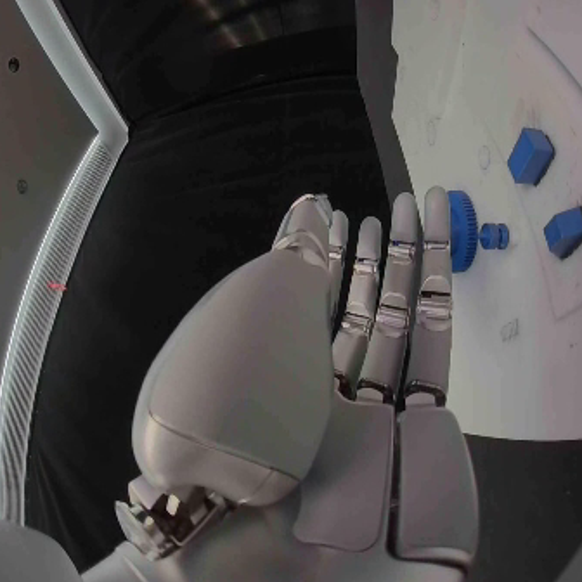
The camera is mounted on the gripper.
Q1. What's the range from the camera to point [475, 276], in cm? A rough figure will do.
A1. 16 cm.

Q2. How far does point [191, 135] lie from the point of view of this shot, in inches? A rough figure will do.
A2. 38 in.

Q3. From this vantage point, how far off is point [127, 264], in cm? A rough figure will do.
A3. 87 cm.

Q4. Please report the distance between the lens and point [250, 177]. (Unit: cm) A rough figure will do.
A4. 81 cm.

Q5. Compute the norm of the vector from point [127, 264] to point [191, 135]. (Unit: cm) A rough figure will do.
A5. 59 cm.

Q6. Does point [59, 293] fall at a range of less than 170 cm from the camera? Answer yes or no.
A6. Yes.

